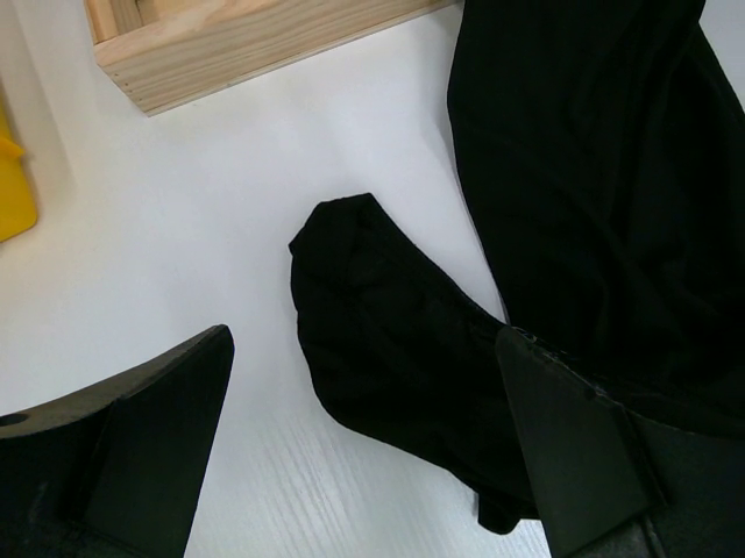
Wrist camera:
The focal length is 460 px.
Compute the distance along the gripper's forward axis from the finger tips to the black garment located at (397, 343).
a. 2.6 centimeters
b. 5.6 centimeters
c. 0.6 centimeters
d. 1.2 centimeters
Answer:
b.
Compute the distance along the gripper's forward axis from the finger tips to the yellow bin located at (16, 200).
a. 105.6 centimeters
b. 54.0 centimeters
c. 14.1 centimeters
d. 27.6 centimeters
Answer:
c.
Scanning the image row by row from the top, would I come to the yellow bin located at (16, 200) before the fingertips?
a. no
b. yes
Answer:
b.
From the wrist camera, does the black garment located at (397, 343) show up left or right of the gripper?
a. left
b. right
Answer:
b.
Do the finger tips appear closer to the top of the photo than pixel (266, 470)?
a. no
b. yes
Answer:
b.
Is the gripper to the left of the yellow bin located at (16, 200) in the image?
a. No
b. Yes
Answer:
a.
